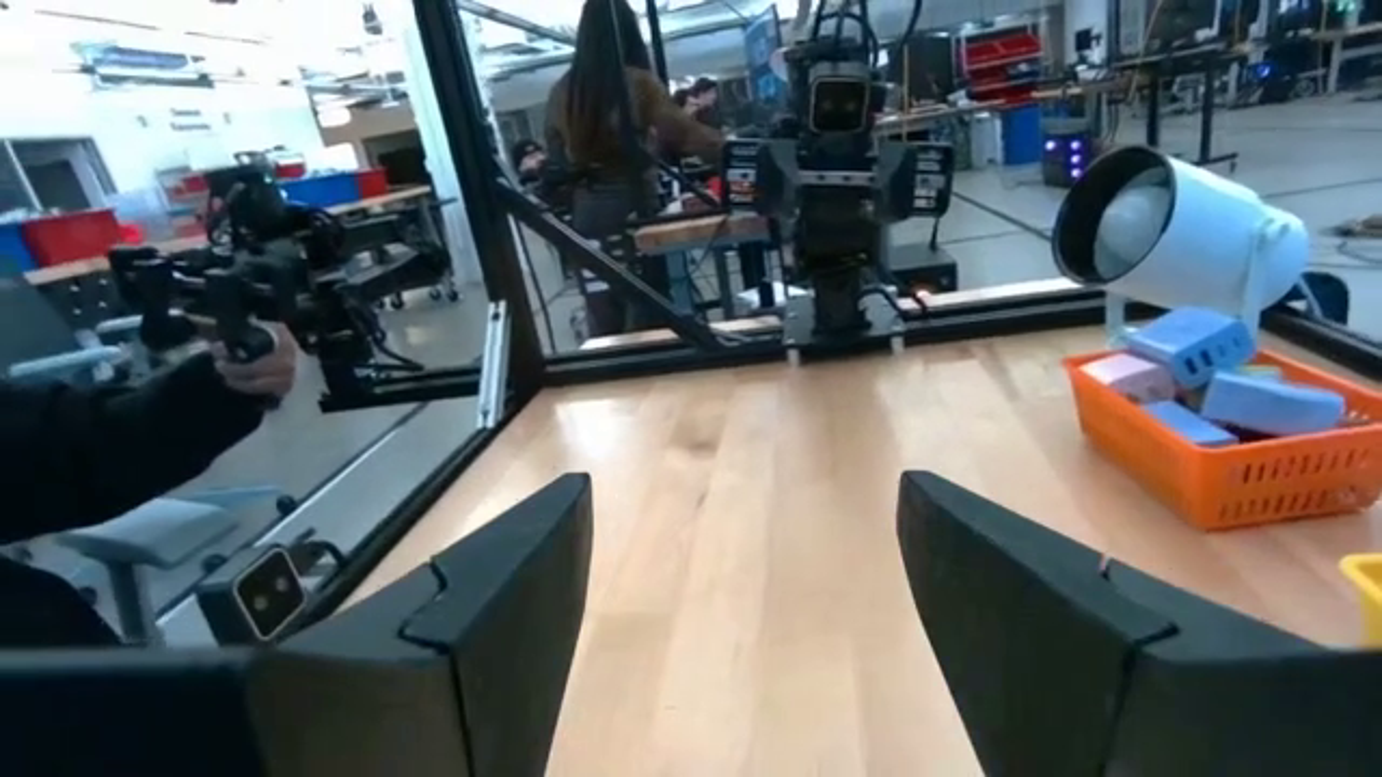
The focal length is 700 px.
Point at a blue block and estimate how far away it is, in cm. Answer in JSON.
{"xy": [1197, 342], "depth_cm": 42.2}
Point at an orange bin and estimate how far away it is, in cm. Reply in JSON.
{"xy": [1307, 475], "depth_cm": 35.6}
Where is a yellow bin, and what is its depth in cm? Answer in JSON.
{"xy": [1361, 564], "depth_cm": 25.8}
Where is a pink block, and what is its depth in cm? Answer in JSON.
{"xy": [1139, 378], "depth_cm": 43.4}
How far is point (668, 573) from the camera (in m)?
0.430
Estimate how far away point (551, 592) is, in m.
0.083
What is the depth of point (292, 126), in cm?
455.7
